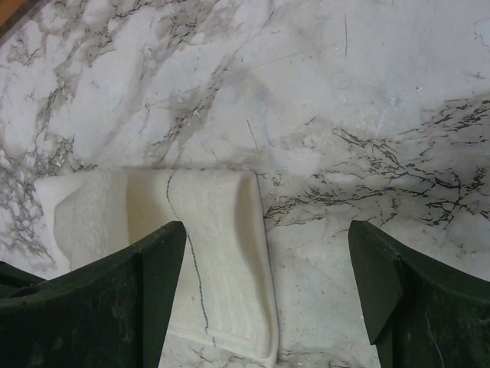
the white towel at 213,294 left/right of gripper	left
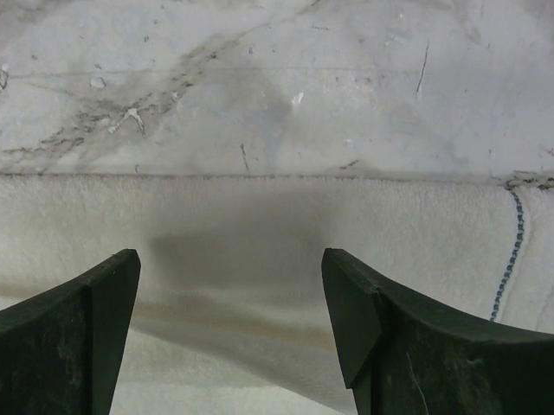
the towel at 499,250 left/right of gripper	right
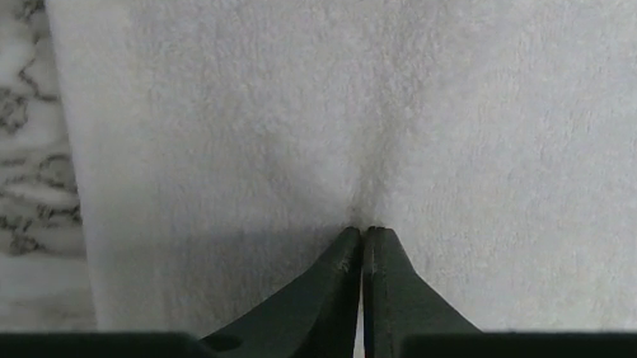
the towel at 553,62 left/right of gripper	right
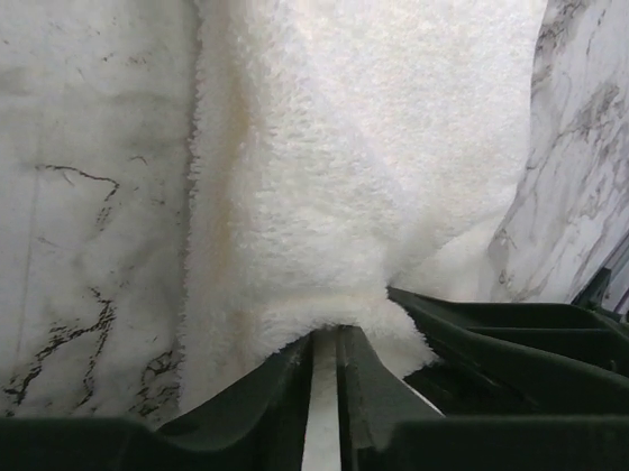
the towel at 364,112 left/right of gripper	right
